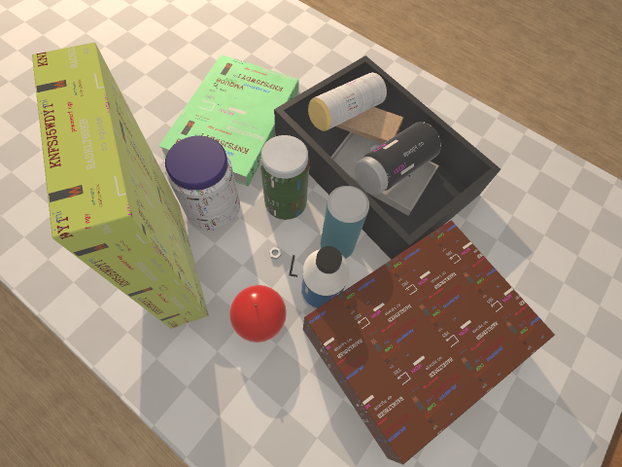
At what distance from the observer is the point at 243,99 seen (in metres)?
0.691

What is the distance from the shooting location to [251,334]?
1.624 ft

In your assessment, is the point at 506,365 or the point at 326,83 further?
the point at 326,83

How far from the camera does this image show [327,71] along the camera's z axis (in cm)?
76.8

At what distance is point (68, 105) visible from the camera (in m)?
0.323

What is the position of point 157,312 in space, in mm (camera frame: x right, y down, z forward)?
(-183, 95, 473)

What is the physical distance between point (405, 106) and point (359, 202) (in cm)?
26.7

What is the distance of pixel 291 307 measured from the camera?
56.6 centimetres

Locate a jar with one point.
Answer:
[397,158]

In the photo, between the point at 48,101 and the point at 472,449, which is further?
the point at 472,449

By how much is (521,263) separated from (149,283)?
1.756 feet

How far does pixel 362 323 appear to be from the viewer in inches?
19.07

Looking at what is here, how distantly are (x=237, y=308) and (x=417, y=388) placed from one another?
23.5cm

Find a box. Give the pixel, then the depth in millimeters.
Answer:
(112, 188), 292 millimeters

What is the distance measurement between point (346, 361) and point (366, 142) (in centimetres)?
38.8

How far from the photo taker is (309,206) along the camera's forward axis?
0.638 m

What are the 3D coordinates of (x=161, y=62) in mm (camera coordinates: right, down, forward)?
(-286, -327, 758)

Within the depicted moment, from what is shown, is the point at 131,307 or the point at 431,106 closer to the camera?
the point at 131,307

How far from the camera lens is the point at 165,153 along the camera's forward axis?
0.658 metres
